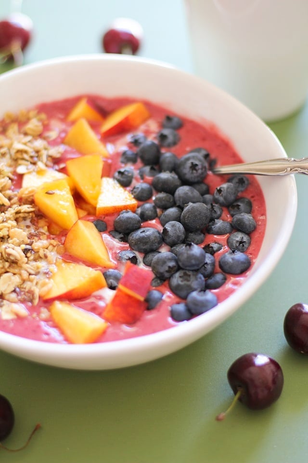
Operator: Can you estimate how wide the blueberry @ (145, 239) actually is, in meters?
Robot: 0.015 meters
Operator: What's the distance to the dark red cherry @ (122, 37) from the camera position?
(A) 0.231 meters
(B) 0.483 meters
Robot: B
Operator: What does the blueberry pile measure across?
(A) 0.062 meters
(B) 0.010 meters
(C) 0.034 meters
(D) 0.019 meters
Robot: A
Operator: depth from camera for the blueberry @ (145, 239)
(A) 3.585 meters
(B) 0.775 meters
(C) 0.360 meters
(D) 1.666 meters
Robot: C
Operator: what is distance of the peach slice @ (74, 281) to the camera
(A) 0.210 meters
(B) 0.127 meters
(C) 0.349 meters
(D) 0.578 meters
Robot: C
